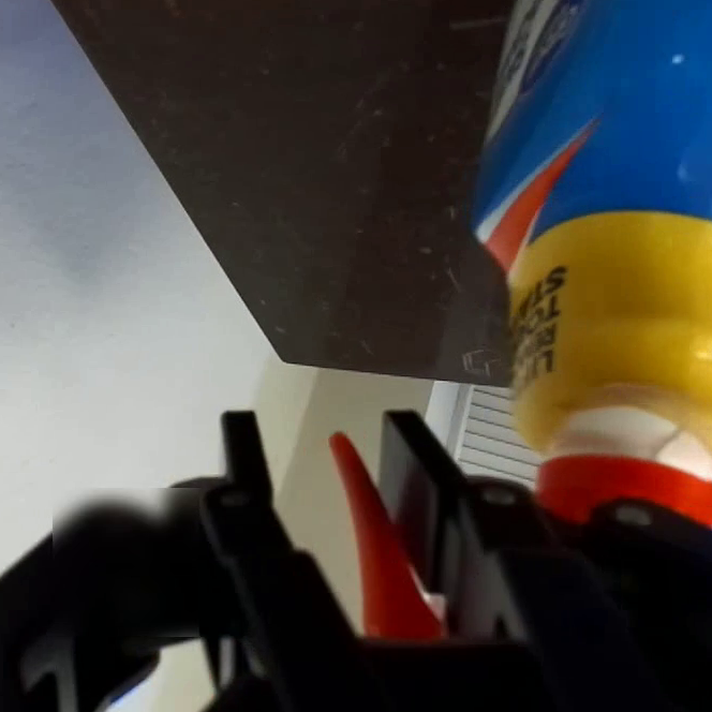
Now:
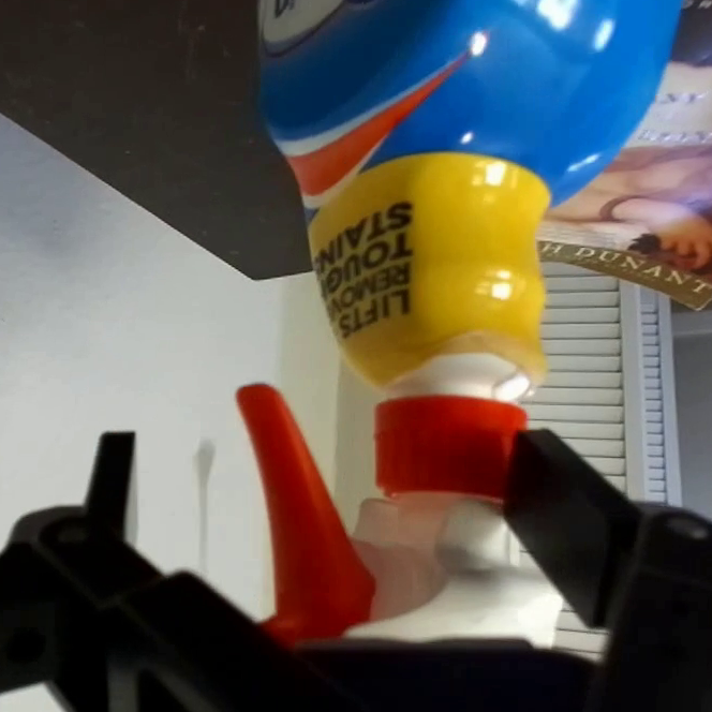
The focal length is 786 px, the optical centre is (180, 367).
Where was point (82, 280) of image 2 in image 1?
[93, 310]
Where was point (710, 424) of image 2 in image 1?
hidden
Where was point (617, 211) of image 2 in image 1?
hidden
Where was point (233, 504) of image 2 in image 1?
hidden
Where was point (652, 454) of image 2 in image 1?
hidden
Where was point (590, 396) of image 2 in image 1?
hidden
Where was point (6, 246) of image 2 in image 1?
[38, 255]
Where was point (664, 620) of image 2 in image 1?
on the gripper
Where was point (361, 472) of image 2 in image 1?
hidden
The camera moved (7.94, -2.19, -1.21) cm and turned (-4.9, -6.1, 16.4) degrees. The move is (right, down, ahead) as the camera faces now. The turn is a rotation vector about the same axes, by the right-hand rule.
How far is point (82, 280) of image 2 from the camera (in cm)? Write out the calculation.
Match in image 1: (93, 310)
Lens distortion: small
Without the rotation = (93, 310) rotated by (4.9, 6.1, -16.4) degrees = (153, 258)
Disparity in x = 153 - 82 = 71 px
Pixels from centre = 153 - 180 = -27 px
Depth = (focal length · move right - pixels from centre · move ahead) / disparity = (786 · 7.94 - (-27) · (-1.21)) / 71 = (6240.84 - 32.67) / 71 = 6208.17 / 71 = 87.4 cm
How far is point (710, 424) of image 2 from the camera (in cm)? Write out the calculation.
Match in image 1: hidden, so can't triangulate
Estimated depth ≈ 223.8 cm
